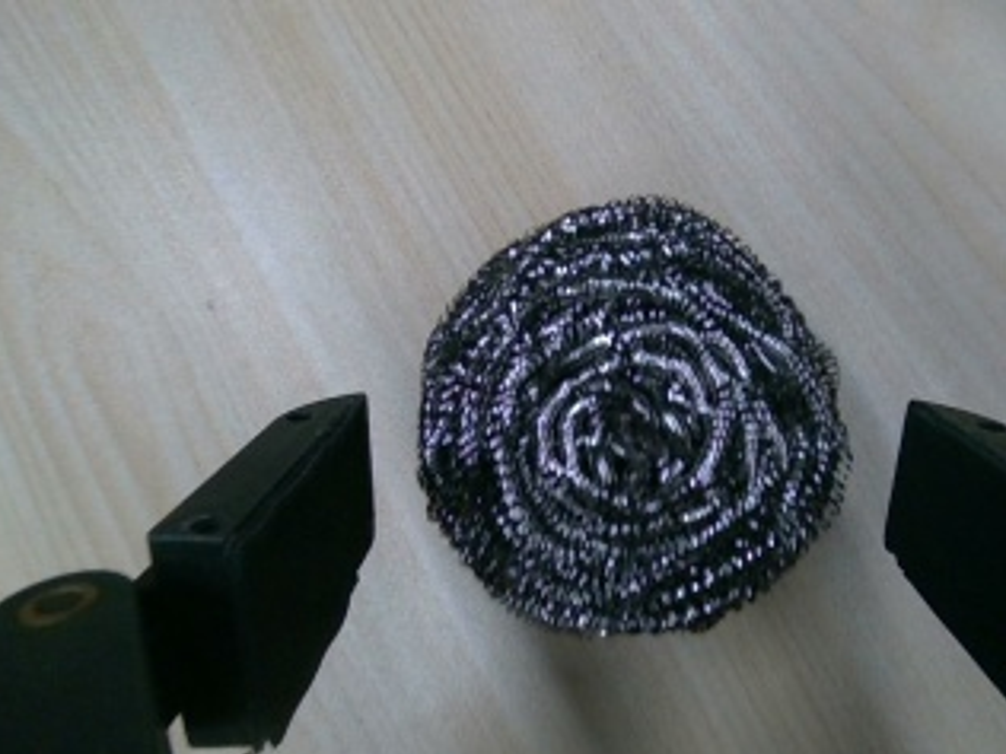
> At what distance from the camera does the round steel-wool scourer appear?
Its depth is about 8.4cm.
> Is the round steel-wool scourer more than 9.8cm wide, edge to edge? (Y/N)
N
